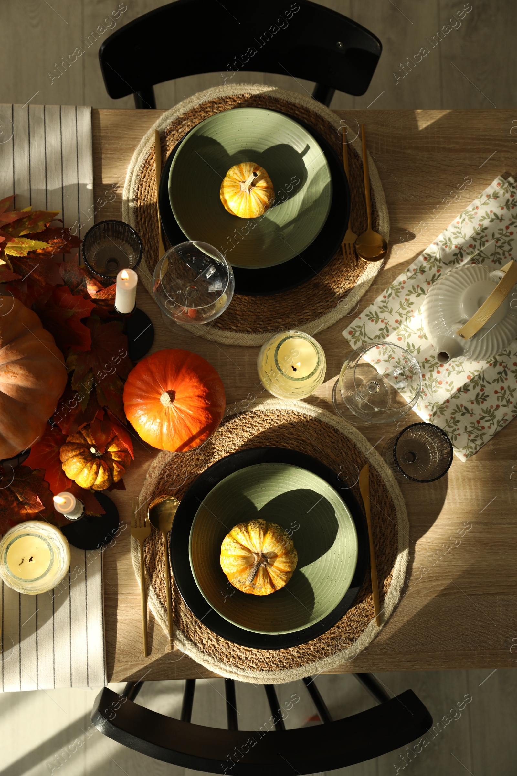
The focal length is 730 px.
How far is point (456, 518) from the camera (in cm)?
101.9
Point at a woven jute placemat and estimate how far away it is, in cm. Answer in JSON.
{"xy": [338, 457], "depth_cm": 101.1}
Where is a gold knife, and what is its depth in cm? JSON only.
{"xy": [373, 565], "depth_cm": 98.7}
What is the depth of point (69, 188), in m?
1.035
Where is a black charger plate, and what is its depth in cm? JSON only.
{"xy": [184, 535], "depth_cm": 96.0}
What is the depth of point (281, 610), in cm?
95.9
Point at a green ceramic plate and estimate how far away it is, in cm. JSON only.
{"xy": [308, 538], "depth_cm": 97.9}
